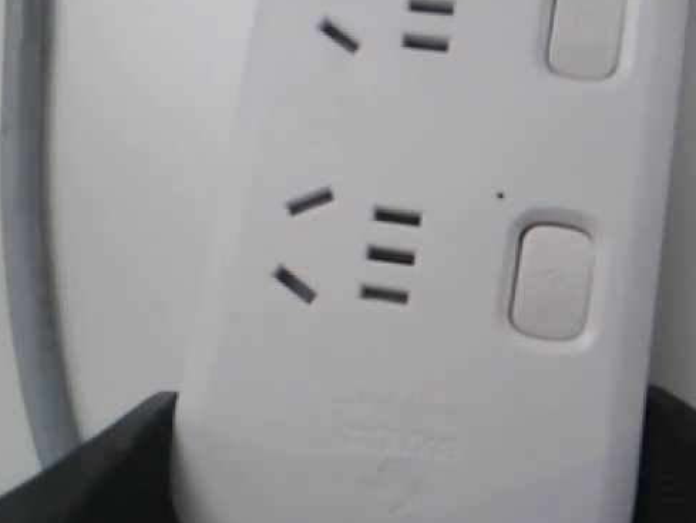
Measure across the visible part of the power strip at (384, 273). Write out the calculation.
Physical size ≈ 6.6 cm
Opposite edges: (224, 256), (654, 302)
Size in pixels = √((654 − 224)² + (302 − 256)²) = 432 px
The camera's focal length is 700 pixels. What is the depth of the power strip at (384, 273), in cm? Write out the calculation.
Depth = focal length × physical size ÷ size in pixels = 700 × 6.6 ÷ 432 = 10.7 cm
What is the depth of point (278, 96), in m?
0.114
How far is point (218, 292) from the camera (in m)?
0.108
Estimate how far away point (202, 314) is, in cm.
10.8
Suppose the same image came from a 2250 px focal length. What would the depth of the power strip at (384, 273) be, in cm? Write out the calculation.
Depth = focal length × physical size ÷ size in pixels = 2250 × 6.6 ÷ 432 = 34.4 cm
